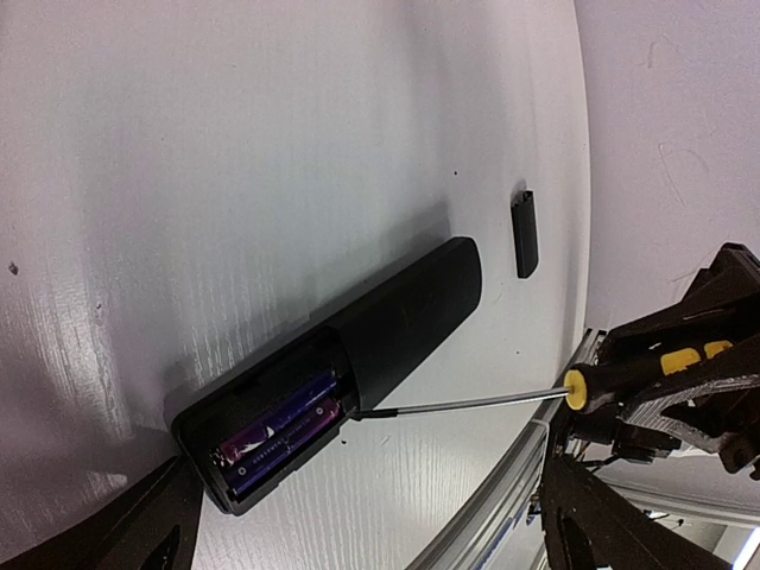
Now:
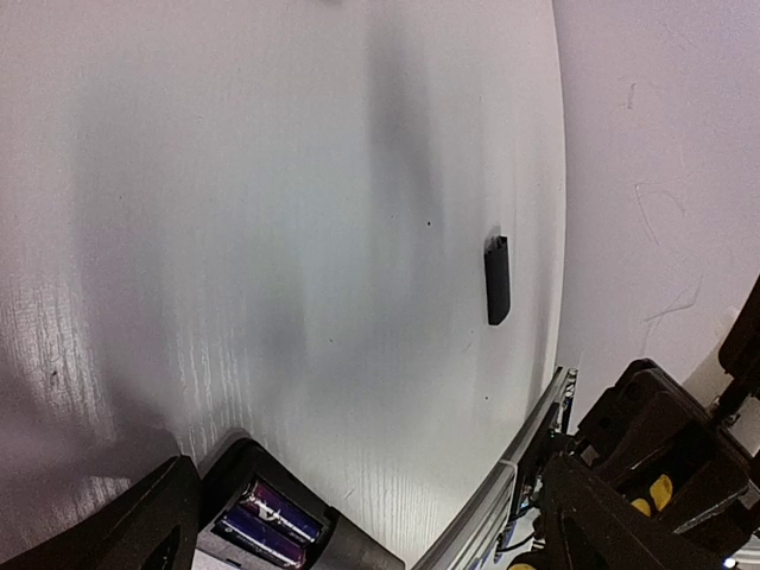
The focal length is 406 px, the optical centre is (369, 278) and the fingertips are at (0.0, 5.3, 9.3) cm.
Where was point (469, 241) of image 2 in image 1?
[495, 194]
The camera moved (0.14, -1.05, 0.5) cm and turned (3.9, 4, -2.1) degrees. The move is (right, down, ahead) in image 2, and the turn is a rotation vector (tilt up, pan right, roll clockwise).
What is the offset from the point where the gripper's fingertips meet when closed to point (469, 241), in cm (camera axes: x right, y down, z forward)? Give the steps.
Same point in image 1: (495, 194)
Lens distortion: too large to triangulate
Estimated depth ≈ 23.8 cm
Right of the camera = (x − centre x) × depth ÷ focal length = (469 − 369) × 23.8 ÷ 406 = 5.9 cm
Down from the camera = (y − centre y) × depth ÷ focal length = (241 − 278) × 23.8 ÷ 406 = -2.2 cm
Offset = (right, down, depth) − fingertips = (5.9, -2.2, 23.8) − (0.0, 5.3, 9.3) = (5.9, -7.5, 14.5) cm
If I closed now, would that point be between the fingertips? no
